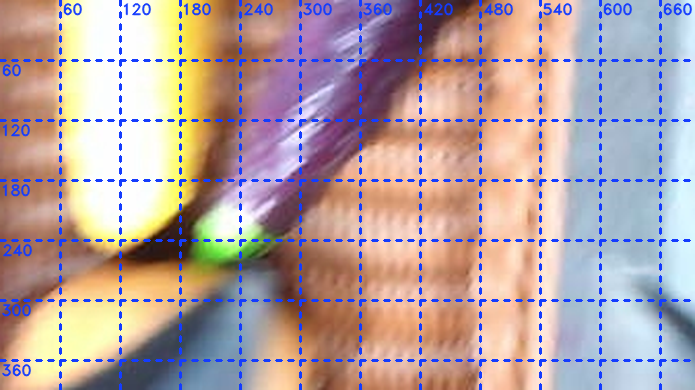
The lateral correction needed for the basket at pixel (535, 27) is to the right.
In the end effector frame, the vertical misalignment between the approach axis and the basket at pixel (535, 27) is 0.6 centimetres up.
